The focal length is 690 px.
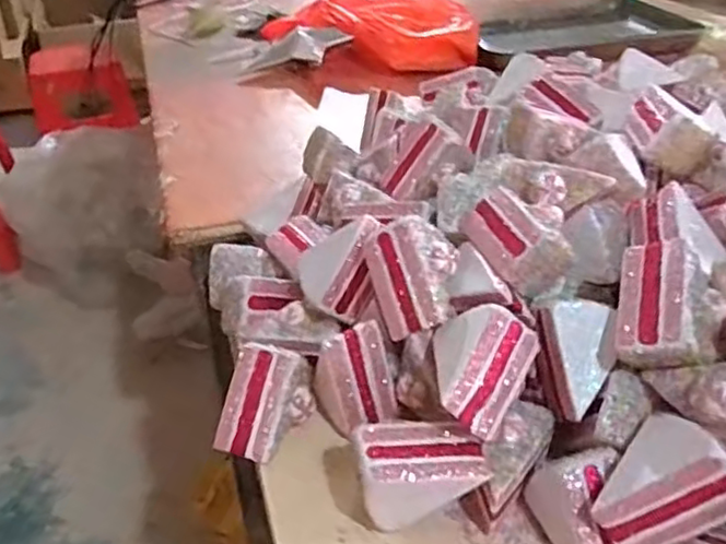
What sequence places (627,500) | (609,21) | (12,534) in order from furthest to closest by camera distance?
(609,21) → (12,534) → (627,500)

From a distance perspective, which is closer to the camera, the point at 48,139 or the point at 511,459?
the point at 511,459

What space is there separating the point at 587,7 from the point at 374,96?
2.758 ft

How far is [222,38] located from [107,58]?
0.92 m

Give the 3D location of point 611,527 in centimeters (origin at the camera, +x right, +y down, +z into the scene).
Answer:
(15.4, 15.8, 43.3)

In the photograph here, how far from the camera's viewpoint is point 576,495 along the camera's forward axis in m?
0.45

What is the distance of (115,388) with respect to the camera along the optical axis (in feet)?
5.00

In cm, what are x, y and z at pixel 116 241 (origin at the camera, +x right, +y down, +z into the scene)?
(-67.3, -8.2, 185.9)

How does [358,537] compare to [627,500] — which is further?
[358,537]

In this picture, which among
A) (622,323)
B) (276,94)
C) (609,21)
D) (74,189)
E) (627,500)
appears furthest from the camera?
(74,189)

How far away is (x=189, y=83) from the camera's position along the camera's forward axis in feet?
3.77

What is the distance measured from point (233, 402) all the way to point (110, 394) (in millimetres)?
1085

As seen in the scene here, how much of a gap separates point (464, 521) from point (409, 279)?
0.581ft

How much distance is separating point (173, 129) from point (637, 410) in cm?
76.6

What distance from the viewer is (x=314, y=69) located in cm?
119.0

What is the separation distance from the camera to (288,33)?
49.40 inches

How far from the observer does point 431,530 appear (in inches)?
19.17

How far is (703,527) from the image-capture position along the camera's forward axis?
42.5 cm

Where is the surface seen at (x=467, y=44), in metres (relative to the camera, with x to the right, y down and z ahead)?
(0.179, -0.391, 1.176)

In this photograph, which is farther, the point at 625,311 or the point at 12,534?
the point at 12,534

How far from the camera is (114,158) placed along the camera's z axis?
5.991 feet

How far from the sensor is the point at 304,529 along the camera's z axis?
481mm

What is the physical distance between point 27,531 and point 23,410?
0.31 meters
